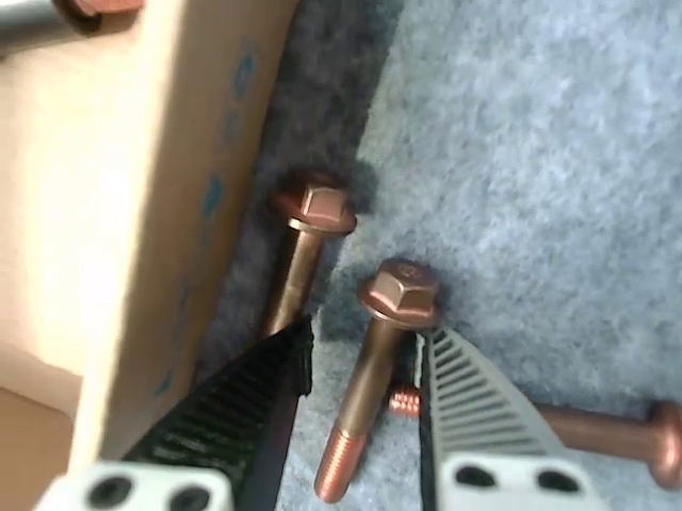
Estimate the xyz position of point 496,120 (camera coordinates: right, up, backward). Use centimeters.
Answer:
(3.3, 2.9, -10.4)

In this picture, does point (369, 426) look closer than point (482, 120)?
No

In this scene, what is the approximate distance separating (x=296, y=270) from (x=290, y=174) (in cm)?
2.3

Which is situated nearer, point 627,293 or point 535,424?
point 535,424

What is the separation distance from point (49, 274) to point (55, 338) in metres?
0.02

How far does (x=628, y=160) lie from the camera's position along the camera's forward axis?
0.10 metres

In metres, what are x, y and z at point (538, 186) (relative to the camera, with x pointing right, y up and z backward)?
(0.044, 0.015, -0.106)

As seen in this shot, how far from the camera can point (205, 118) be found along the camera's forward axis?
2.97 inches

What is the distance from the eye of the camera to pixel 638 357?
0.12 meters

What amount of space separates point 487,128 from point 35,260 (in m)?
0.12

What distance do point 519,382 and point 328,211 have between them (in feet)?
0.22

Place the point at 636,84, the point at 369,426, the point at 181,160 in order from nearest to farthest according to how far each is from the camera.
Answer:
the point at 181,160
the point at 636,84
the point at 369,426

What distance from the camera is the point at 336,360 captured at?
0.421 ft

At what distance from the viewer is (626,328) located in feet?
0.38

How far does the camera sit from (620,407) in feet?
0.40

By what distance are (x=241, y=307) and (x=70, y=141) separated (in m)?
0.06

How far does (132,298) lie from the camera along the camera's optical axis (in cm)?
7.2

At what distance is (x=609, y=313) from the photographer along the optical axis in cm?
11.4

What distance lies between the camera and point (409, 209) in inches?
4.43

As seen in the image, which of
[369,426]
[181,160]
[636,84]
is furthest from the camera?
[369,426]

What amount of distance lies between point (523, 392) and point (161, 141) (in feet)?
0.35

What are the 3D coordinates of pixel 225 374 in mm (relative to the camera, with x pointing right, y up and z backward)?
(-25, -25, -103)

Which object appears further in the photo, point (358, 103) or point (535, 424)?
point (358, 103)
